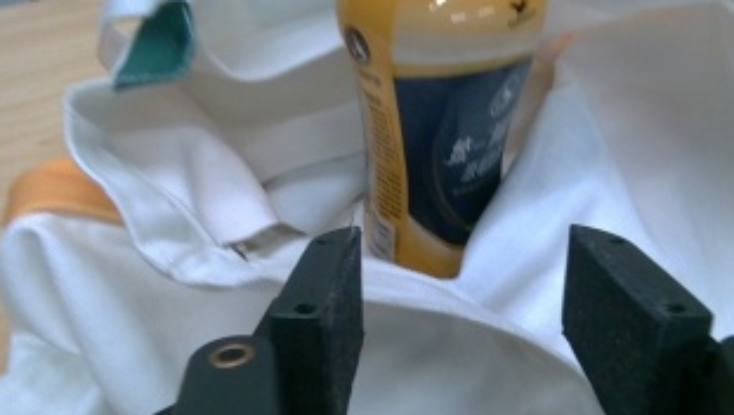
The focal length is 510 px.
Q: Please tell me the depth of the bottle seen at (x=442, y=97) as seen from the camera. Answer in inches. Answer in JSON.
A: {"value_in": 5.7}
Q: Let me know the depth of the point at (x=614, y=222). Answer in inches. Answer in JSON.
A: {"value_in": 6.9}
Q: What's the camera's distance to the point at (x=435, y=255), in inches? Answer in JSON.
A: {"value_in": 7.5}
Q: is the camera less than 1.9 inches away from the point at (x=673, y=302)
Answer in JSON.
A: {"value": false}
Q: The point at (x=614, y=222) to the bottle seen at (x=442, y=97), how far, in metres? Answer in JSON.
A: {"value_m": 0.083}
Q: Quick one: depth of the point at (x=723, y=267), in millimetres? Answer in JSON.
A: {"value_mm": 192}
